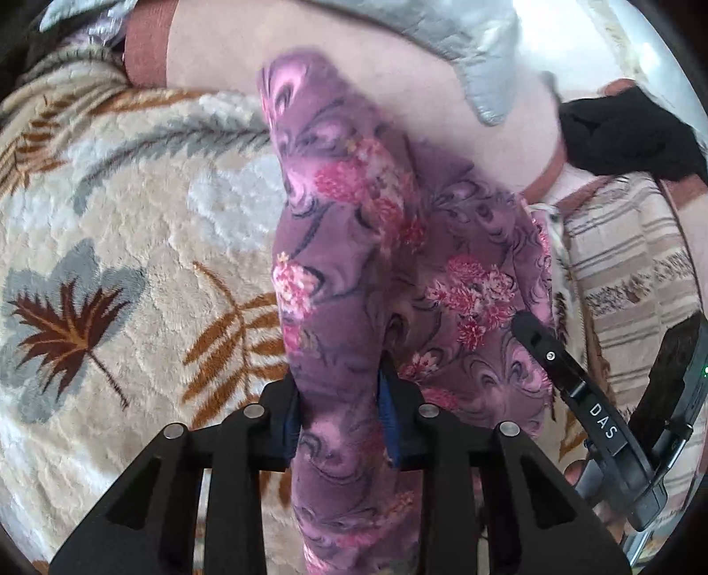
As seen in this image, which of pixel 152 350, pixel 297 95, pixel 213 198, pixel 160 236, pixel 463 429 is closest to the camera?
pixel 463 429

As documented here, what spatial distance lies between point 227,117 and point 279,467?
29.3 centimetres

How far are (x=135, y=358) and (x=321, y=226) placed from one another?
14.3cm

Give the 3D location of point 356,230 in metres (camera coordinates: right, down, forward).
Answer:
(0.006, -0.022, 0.097)

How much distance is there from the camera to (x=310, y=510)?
92 millimetres

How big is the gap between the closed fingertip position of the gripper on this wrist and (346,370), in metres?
0.04

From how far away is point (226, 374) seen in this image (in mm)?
155

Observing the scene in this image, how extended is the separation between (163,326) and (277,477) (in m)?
0.12

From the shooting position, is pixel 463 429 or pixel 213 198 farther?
pixel 213 198

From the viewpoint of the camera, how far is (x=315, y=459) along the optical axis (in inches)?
3.67

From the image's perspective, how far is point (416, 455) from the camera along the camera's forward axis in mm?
65

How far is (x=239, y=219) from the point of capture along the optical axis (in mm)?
193

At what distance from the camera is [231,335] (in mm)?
164

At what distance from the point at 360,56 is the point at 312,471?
1.164ft

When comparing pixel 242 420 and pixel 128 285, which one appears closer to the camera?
pixel 242 420

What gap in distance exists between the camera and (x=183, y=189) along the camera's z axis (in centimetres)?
18.1

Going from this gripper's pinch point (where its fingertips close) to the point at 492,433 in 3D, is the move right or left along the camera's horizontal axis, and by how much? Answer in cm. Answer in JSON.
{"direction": "right", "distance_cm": 4.7}

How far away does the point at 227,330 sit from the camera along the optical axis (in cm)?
16.4

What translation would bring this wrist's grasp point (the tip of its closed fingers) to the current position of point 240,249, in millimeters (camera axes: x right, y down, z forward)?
(-72, -65, 55)

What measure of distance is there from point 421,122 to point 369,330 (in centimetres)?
32.5

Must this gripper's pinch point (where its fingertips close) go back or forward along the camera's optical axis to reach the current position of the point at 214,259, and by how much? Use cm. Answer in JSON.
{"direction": "forward", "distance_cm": 4.5}

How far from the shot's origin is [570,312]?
0.36 m

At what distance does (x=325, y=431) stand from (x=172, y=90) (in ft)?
1.23

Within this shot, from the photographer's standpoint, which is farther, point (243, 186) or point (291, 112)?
point (243, 186)

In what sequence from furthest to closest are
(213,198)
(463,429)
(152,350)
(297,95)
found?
(213,198) → (152,350) → (297,95) → (463,429)

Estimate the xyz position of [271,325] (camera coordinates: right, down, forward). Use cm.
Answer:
(-4.6, 2.3, 17.6)

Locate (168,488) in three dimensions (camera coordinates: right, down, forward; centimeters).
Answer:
(-4.1, 4.8, 4.2)
